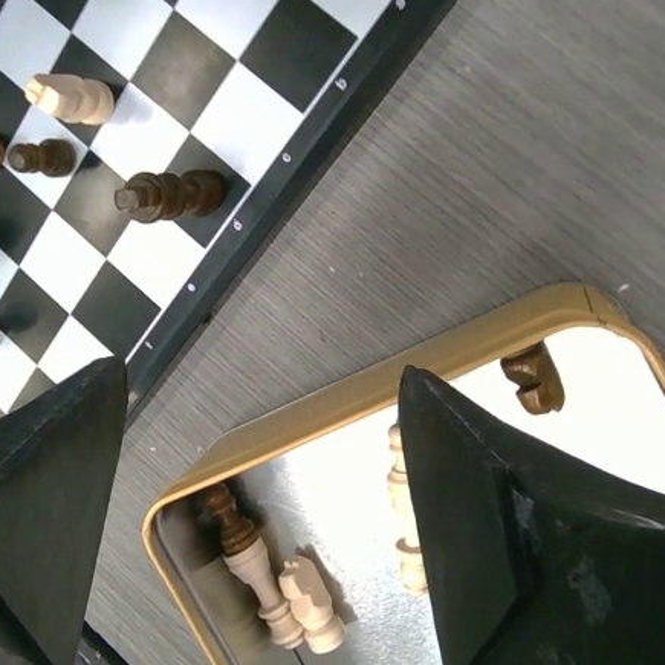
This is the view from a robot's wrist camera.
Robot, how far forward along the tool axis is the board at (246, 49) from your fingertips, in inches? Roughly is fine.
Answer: Still 5 inches.
